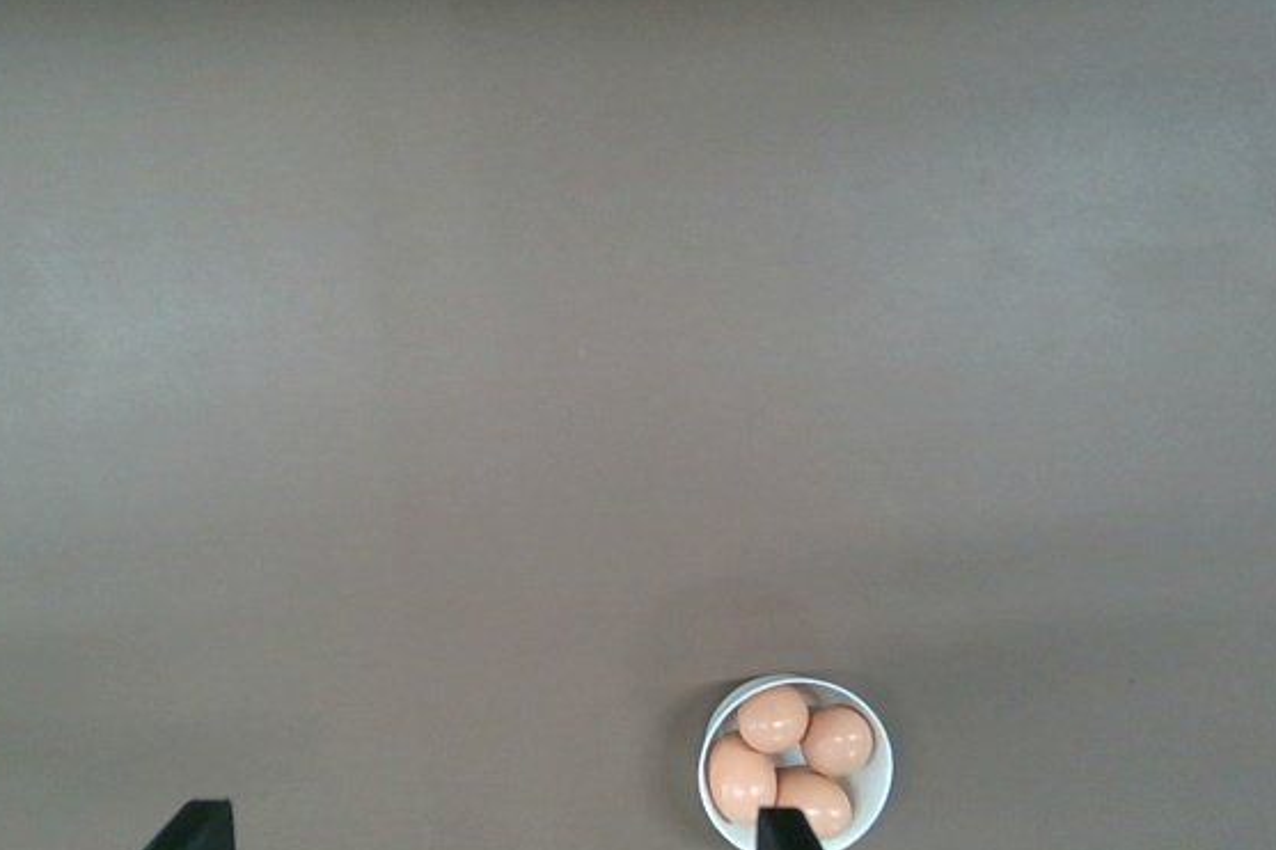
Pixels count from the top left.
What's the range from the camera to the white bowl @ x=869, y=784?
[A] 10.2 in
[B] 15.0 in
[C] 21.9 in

[C] 21.9 in

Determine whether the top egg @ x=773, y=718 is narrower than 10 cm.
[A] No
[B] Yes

[B] Yes

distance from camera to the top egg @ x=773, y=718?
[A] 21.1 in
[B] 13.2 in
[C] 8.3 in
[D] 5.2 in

[A] 21.1 in

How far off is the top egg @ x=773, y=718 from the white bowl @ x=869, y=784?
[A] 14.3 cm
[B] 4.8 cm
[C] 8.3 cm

[C] 8.3 cm

